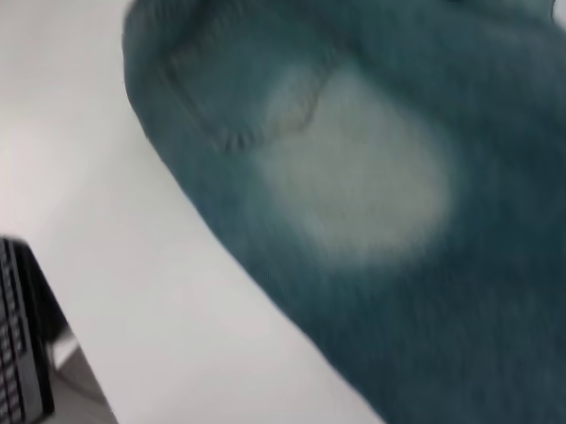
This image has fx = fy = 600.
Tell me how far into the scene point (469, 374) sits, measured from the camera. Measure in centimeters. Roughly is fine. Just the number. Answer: 26
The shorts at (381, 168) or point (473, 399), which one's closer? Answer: point (473, 399)
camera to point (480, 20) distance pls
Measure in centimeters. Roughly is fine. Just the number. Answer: 33
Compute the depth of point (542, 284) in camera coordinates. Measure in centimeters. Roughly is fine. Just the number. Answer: 26
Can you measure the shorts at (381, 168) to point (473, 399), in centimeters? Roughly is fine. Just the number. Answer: 13
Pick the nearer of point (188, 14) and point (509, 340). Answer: point (509, 340)
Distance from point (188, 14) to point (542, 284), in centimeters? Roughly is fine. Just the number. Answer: 35
